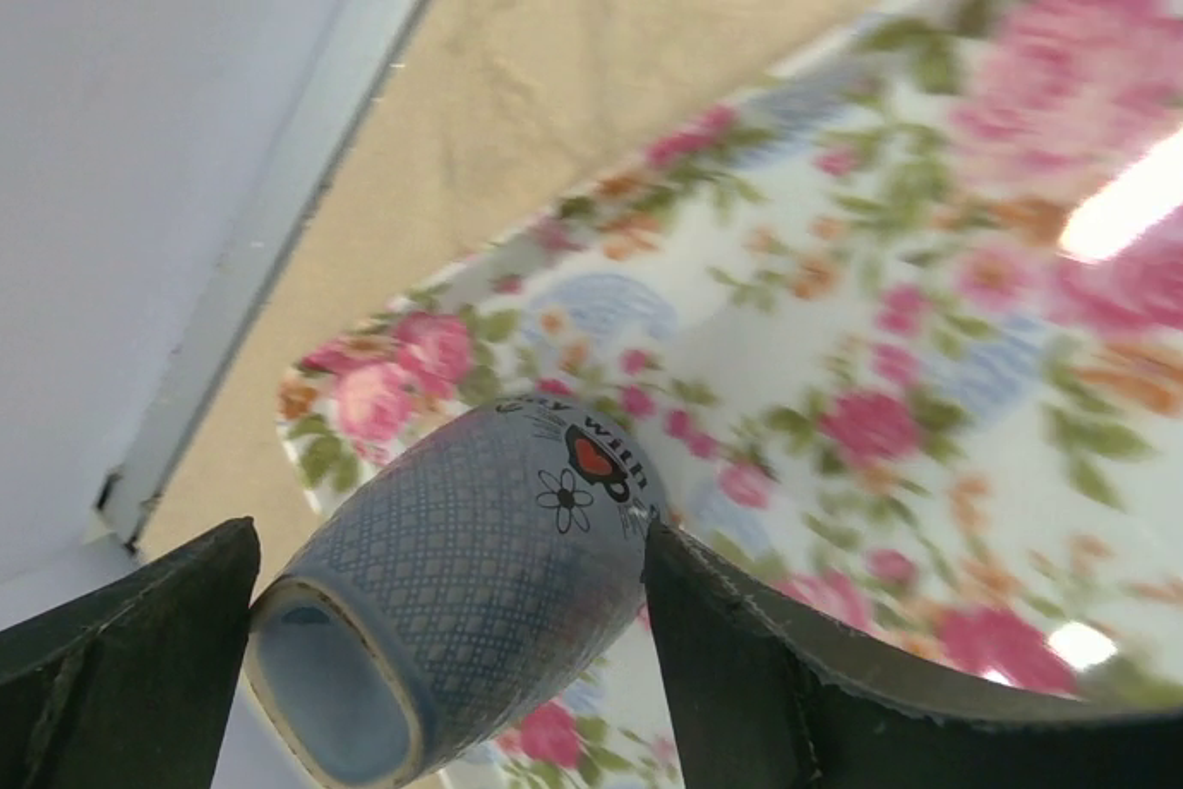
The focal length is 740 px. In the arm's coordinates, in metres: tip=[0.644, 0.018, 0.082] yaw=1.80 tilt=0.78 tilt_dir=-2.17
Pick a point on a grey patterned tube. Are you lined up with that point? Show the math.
Grey patterned tube: pixel (491, 515)
Going straight down, the gripper lands at: (451, 538)
Error right in the picture ≈ 0.009 m
Error up in the picture ≈ 0.007 m
Picture right, in the arm's axes = (cos(yaw), sin(yaw)) = (cos(1.80), sin(1.80)) = (-0.227, 0.974)
Picture up, in the arm's axes = (-sin(yaw), cos(yaw)) = (-0.974, -0.227)
Move = error right * picture right + error up * picture up = 0.009 * (-0.227, 0.974) + 0.007 * (-0.974, -0.227) = (-0.009, 0.007) m
Goal = tip + move = (0.644, 0.018) + (-0.009, 0.007) = (0.635, 0.025) m
Length of the move = sqrt((-0.009)^2 + 0.007^2) = 0.011 m
Lined up (within 0.02 m)? 0.011 < 0.02, so yes
